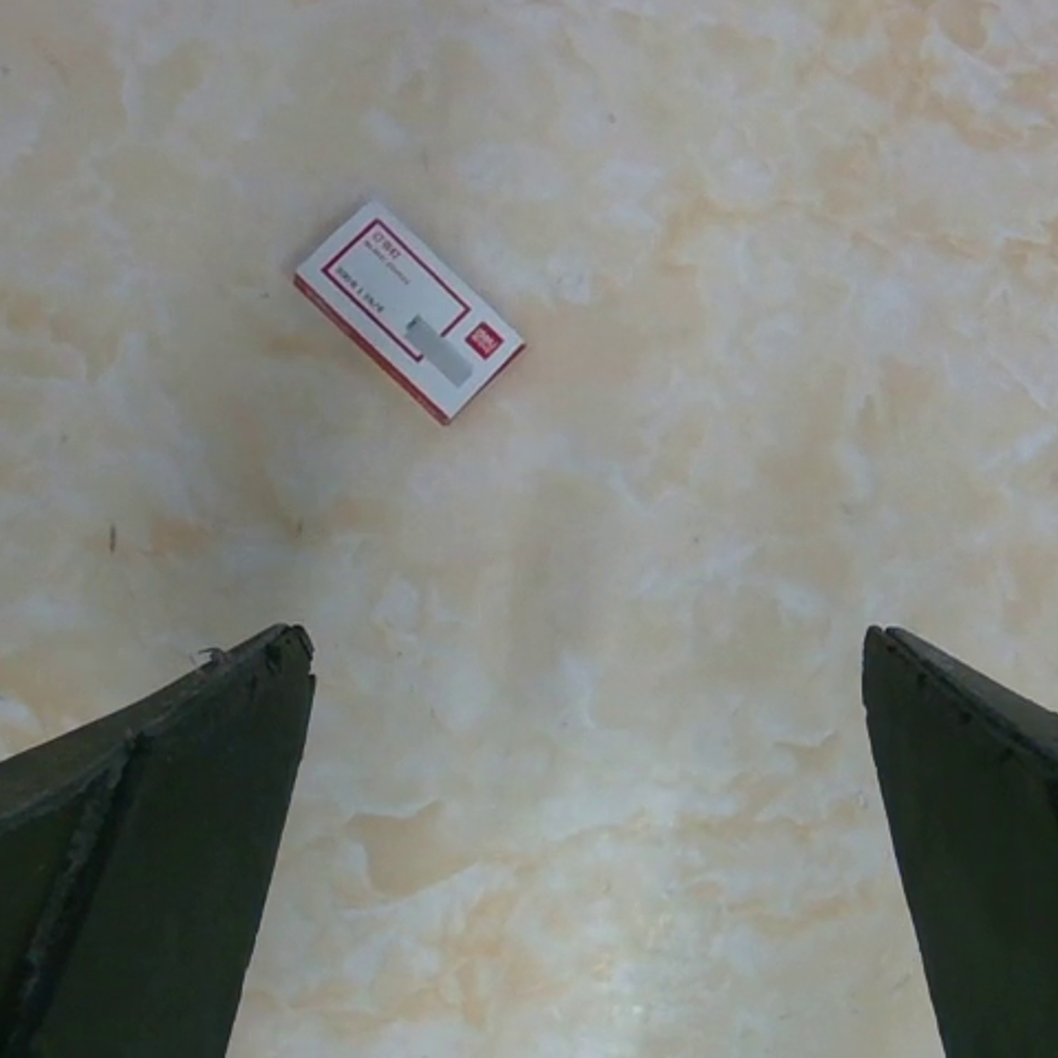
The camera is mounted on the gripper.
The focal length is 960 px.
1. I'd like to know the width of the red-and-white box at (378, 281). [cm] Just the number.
3.9
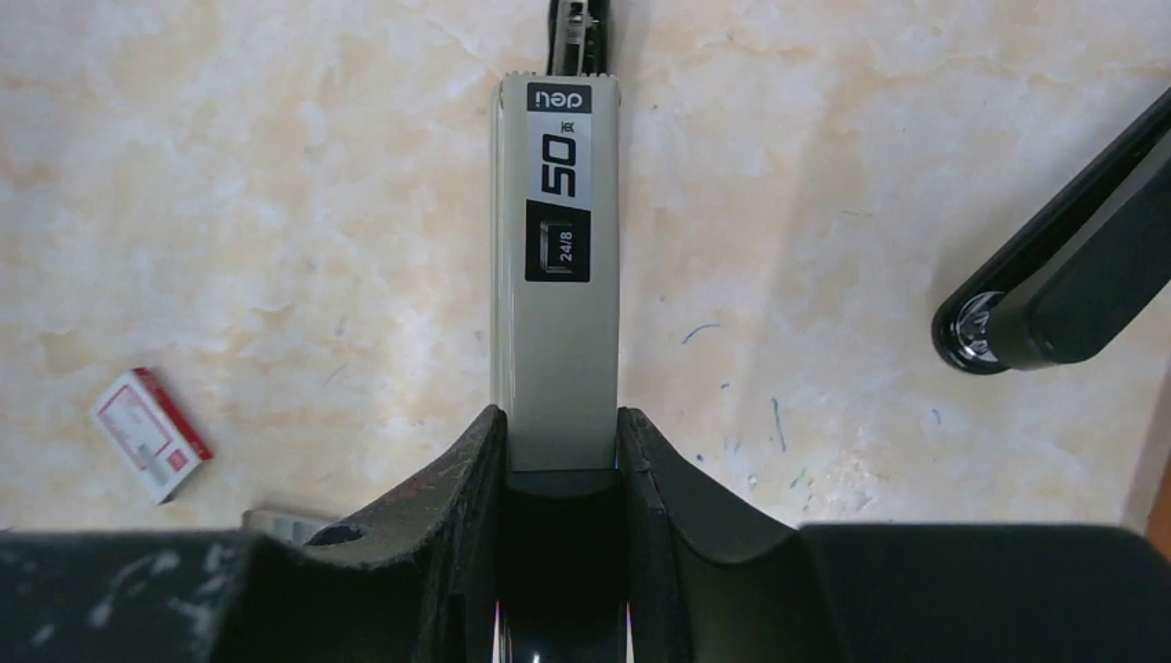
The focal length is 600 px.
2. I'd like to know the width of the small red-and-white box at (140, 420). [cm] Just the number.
4.2
